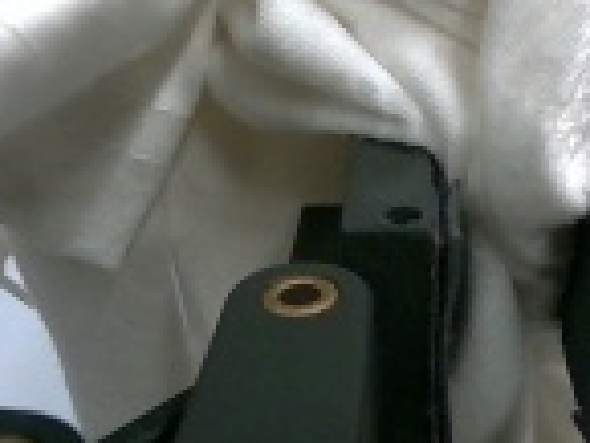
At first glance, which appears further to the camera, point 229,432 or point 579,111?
point 579,111

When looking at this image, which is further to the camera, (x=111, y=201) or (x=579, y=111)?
(x=111, y=201)

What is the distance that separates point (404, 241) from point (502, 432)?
3.0cm

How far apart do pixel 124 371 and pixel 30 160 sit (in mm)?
36

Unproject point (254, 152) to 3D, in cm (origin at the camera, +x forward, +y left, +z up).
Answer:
(11.8, 0.5, 0.9)

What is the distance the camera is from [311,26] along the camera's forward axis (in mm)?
96

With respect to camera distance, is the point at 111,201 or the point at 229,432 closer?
the point at 229,432

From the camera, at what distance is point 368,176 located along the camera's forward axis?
0.295ft

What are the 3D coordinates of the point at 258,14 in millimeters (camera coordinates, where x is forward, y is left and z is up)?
(99, 4, 23)

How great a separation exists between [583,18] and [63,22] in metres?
0.05

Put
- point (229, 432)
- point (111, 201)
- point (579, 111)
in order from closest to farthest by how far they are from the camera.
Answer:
point (229, 432)
point (579, 111)
point (111, 201)

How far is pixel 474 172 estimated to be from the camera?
9.3cm

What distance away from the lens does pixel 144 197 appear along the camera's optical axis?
0.11 metres

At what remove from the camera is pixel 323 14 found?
9.8cm

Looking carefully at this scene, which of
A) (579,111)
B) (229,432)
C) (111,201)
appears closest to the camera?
(229,432)

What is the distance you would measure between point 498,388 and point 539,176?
0.081 feet

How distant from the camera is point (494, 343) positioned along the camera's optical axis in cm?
9.6

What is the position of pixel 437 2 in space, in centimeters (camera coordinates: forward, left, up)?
(9.7, -1.6, 2.5)

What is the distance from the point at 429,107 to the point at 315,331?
3.4 centimetres

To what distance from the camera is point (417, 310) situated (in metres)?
0.08

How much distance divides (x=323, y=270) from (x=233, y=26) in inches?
1.55

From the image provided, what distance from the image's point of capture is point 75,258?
0.12 meters

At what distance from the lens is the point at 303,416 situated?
0.06 m
